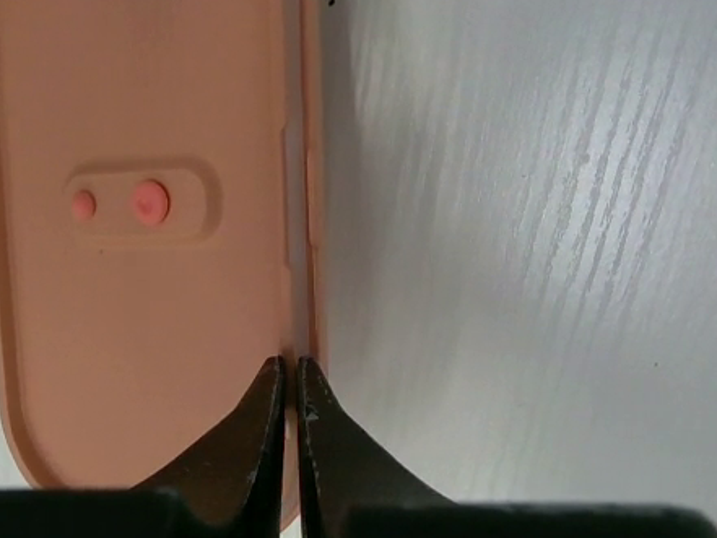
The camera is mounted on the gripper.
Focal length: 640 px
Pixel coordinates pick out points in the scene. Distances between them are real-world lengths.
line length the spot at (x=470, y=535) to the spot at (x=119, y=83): 152 millimetres
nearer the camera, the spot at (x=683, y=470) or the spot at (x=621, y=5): the spot at (x=621, y=5)
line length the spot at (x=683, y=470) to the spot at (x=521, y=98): 124 millimetres
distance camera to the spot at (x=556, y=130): 174 millimetres
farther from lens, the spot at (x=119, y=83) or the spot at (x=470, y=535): the spot at (x=119, y=83)
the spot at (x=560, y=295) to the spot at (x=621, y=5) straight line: 77 millimetres
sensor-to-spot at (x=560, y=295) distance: 188 millimetres
